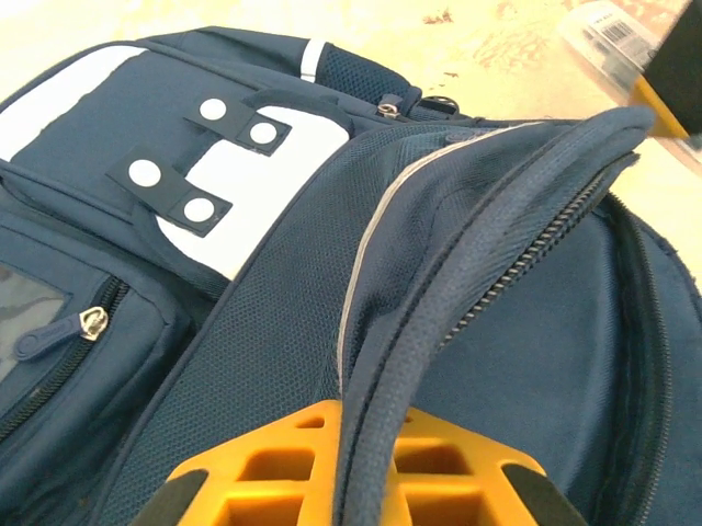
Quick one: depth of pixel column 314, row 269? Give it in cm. 17.0 centimetres
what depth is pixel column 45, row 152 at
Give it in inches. 8.8 inches
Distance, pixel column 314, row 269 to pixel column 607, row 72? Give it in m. 0.189 metres
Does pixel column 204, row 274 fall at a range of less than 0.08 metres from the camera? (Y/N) N
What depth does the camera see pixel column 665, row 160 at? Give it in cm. 32.8 centimetres
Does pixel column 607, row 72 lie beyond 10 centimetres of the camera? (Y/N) Y
